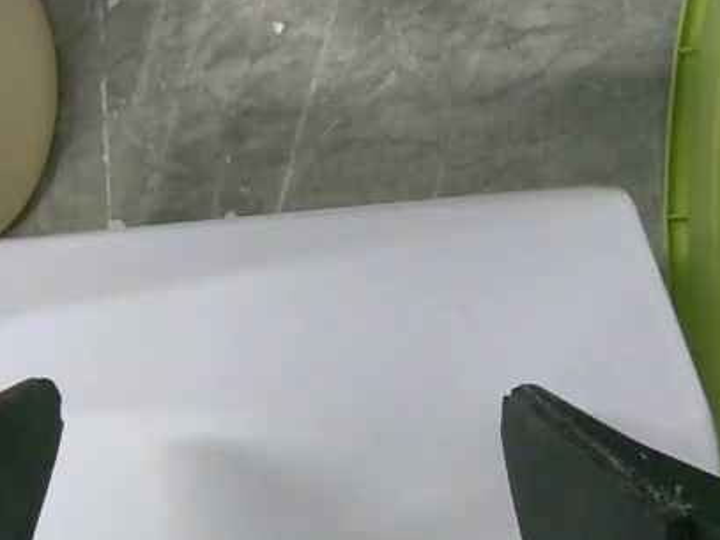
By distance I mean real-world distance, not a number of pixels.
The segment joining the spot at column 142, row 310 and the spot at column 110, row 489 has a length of 4.5 centimeters.
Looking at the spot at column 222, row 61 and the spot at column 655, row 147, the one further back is the spot at column 222, row 61.
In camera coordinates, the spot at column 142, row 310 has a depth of 18.9 centimeters.
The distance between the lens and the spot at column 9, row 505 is 12.0 centimeters.
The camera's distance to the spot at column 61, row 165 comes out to 44.2 centimeters.
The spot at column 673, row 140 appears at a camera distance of 29.4 centimeters.
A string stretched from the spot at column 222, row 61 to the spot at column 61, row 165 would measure 12.7 centimeters.
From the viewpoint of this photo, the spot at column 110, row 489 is 16.6 centimeters away.
